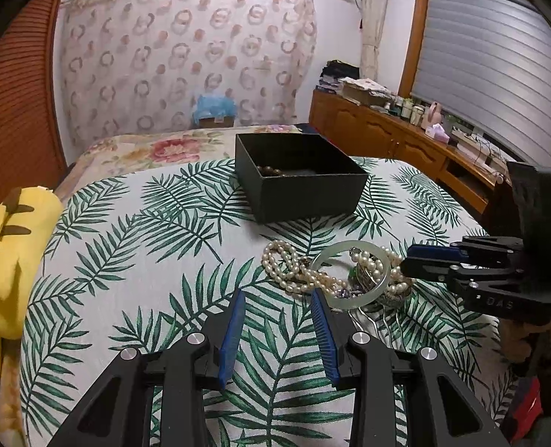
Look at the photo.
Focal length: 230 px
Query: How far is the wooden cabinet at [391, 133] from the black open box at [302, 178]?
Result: 1.501 meters.
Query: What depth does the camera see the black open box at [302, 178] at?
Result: 0.216 meters.
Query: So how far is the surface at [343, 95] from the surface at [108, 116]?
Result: 2.058 meters.
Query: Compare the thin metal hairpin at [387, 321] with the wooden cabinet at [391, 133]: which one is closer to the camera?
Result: The thin metal hairpin.
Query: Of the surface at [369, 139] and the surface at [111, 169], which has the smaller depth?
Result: The surface at [111, 169].
